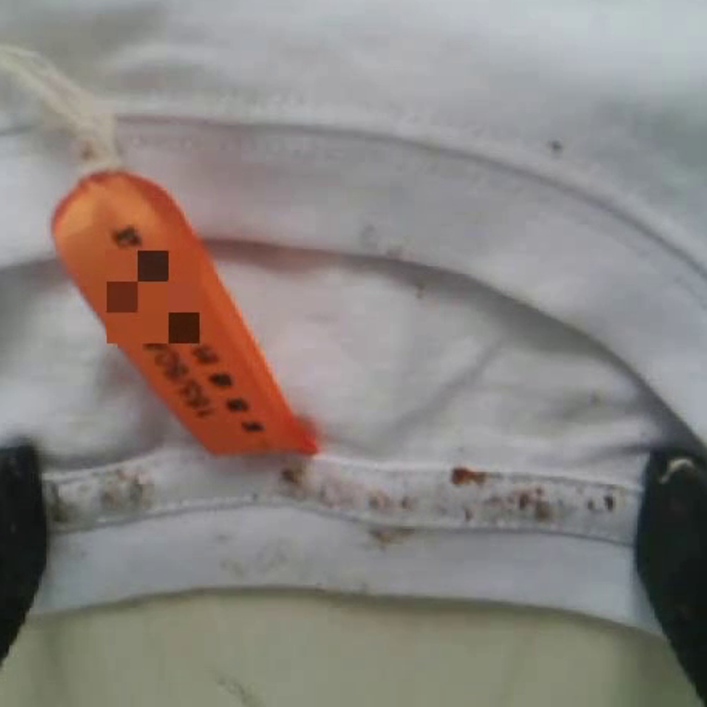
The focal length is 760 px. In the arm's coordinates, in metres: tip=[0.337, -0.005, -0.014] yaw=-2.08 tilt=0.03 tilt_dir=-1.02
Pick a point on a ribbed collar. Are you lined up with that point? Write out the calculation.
Ribbed collar: at (356, 508)
Spot straight below the gripper: (347, 484)
Error right in the image ≈ 0.002 m
Error up in the image ≈ -0.005 m
Image right, in the arm's axes = (cos(yaw), sin(yaw)) = (cos(-2.08), sin(-2.08)) = (-0.487, -0.873)
Image up, in the arm's axes = (-sin(yaw), cos(yaw)) = (0.873, -0.487)
Move = error right * image right + error up * image up = 0.002 * (-0.487, -0.873) + (-0.005) * (0.873, -0.487) = (-0.005, 0.001) m
New position = tip + move = (0.337, -0.005) + (-0.005, 0.001) = (0.332, -0.004) m
Length of the move = sqrt((-0.005)^2 + 0.001^2) = 0.005 m
Lined up (within 0.02 m)? 0.005 < 0.02, so yes
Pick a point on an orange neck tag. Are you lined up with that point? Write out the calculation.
Orange neck tag: at (180, 321)
Spot straight below the gripper: (347, 484)
Error right in the image ≈ -0.024 m
Error up in the image ≈ 0.032 m
Image right, in the arm's axes = (cos(yaw), sin(yaw)) = (cos(-2.08), sin(-2.08)) = (-0.487, -0.873)
Image up, in the arm's axes = (-sin(yaw), cos(yaw)) = (0.873, -0.487)
Move = error right * image right + error up * image up = -0.024 * (-0.487, -0.873) + 0.032 * (0.873, -0.487) = (0.040, 0.005) m
New position = tip + move = (0.337, -0.005) + (0.040, 0.005) = (0.377, 0.000) m
Length of the move = sqrt(0.040^2 + 0.005^2) = 0.040 m
Lined up (within 0.02 m)? 0.040 >= 0.02, so no
